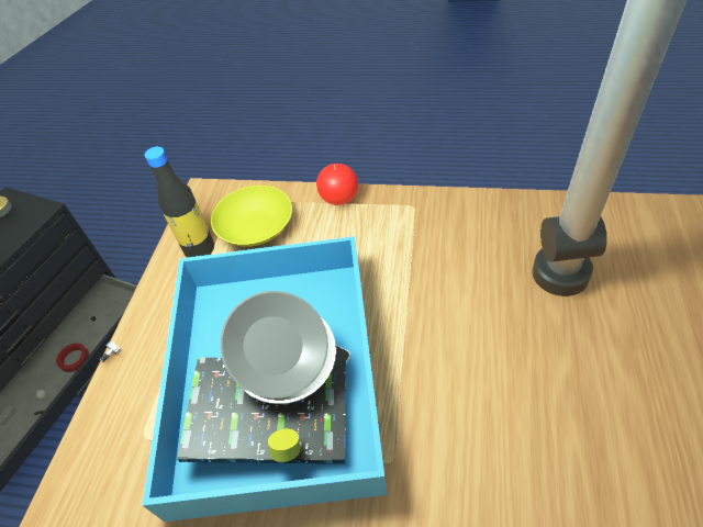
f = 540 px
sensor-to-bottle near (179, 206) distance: 36 inches
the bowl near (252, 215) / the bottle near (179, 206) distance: 7 inches
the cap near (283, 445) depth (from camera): 28 inches
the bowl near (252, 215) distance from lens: 42 inches
